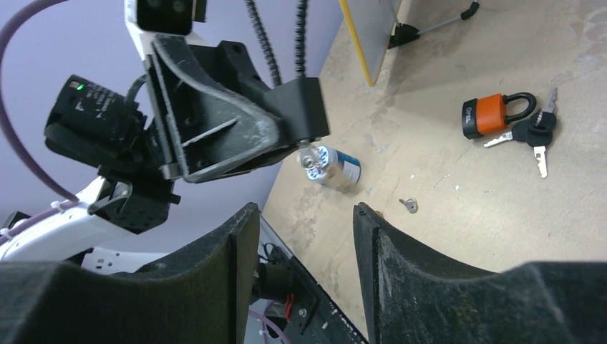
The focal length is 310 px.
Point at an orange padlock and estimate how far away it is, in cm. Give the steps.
Pixel: (485, 120)
Edge pixels: (493, 94), (503, 130)
Apparent span = sqrt((503 - 493)**2 + (130 - 94)**2) = 37 px
Real span ~ 4.2 cm
Depth = focal length * real span / apparent span = 310 * 4.2 / 37 = 35.2 cm
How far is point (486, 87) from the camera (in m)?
0.38
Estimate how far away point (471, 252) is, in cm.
33.5
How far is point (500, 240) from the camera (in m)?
0.32
